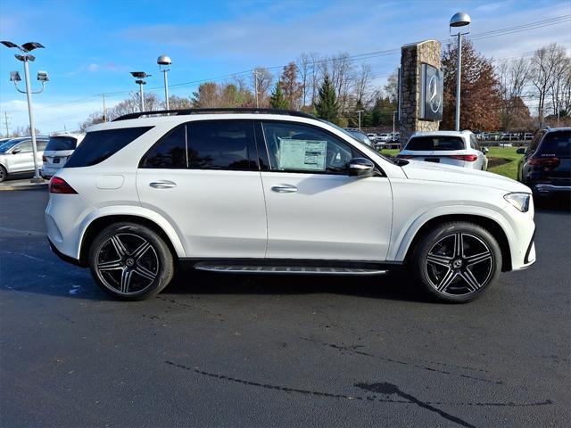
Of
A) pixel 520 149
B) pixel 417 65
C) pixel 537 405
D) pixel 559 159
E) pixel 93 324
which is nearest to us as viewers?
pixel 537 405

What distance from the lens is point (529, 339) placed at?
3.45 m

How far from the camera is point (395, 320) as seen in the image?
3826 millimetres

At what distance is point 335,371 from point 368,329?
0.74 metres

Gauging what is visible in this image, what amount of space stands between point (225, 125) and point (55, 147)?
499 inches

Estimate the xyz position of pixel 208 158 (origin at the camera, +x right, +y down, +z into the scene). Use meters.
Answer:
(-0.75, -0.54, 4.21)

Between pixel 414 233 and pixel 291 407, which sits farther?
pixel 414 233

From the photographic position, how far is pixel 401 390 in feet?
9.14

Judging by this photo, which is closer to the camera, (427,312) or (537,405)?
(537,405)

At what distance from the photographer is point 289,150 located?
4.18 m

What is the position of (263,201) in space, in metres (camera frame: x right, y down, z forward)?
(-0.20, -0.12, 4.06)

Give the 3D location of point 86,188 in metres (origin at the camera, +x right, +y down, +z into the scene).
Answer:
(-1.91, -0.25, 4.19)

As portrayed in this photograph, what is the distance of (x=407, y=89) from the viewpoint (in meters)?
17.6

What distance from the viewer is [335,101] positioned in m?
69.3

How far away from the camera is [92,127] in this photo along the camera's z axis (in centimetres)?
457

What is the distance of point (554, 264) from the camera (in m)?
5.38

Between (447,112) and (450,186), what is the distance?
102ft

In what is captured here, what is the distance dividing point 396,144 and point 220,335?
4152cm

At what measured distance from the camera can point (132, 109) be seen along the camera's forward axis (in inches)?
3088

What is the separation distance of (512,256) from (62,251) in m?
4.38

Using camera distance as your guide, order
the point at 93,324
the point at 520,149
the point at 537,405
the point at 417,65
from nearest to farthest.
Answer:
the point at 537,405
the point at 93,324
the point at 520,149
the point at 417,65

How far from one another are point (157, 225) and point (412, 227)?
243 cm
